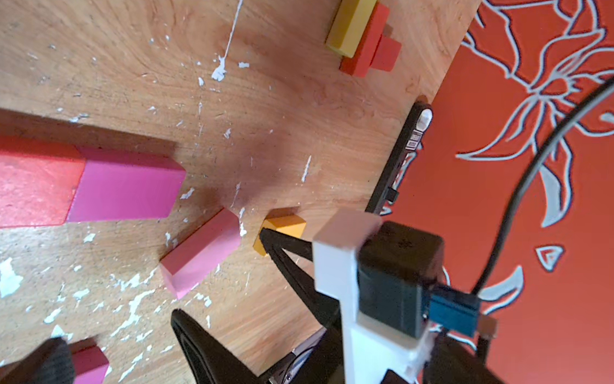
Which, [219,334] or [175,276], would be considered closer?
[175,276]

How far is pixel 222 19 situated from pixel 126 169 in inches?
3.50

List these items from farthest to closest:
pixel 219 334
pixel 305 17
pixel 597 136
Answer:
pixel 597 136 > pixel 219 334 > pixel 305 17

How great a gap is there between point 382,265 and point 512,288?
64.7cm

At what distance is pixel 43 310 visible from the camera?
172mm

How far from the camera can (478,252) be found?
2.404ft

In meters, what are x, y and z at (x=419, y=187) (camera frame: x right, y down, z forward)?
(0.214, -0.014, 0.771)

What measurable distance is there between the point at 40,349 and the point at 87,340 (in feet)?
0.49

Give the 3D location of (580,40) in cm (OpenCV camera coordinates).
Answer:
(43.9, -23.6, 65.6)

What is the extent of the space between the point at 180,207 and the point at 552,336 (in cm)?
69.0

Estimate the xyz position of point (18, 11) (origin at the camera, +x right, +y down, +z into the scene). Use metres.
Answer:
(-0.097, -0.057, 0.105)

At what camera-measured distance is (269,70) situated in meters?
0.24

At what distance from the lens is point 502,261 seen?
2.356ft

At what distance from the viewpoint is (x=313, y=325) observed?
2.201 ft

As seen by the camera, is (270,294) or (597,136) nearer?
(270,294)

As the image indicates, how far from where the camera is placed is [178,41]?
0.543ft

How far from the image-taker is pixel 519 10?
69.0 centimetres

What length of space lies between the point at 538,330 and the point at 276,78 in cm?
66.0

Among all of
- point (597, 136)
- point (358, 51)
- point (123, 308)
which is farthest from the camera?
point (597, 136)

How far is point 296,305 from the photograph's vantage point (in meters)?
0.53

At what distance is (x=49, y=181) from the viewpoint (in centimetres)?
12.8

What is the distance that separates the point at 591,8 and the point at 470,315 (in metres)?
0.70

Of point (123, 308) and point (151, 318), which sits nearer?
point (123, 308)
